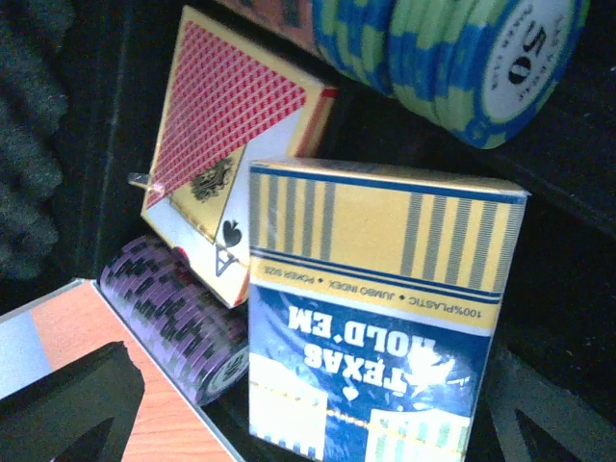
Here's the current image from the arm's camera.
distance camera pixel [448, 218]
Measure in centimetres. 8.4 centimetres
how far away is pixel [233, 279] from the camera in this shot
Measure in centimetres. 14.4 centimetres
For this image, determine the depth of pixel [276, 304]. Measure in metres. 0.107 metres
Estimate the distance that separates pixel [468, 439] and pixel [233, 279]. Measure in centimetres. 9.1 centimetres
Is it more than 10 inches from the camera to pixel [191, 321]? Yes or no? no
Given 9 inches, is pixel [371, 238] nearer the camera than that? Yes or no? yes
